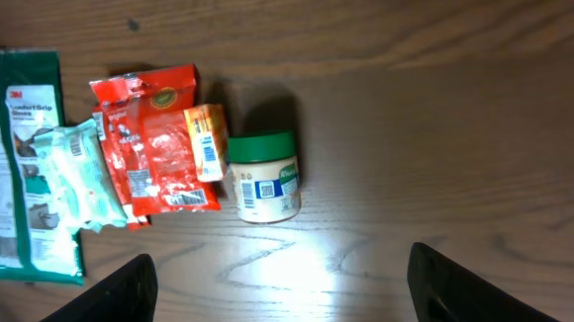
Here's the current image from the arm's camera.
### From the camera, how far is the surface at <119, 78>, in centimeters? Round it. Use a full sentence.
Seen from the camera, the surface at <119, 78> lies at a depth of 34 centimeters.

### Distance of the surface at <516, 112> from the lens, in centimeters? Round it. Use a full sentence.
From the viewpoint of this photo, the surface at <516, 112> is 32 centimeters away.

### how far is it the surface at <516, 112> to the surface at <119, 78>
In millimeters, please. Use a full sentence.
The surface at <516, 112> and the surface at <119, 78> sit about 407 millimeters from each other.

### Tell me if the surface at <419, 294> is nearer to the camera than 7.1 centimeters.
no

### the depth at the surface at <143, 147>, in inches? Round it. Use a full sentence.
Looking through the camera, the surface at <143, 147> is about 13 inches away.

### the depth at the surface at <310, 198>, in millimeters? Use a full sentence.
From the viewpoint of this photo, the surface at <310, 198> is 360 millimeters away.

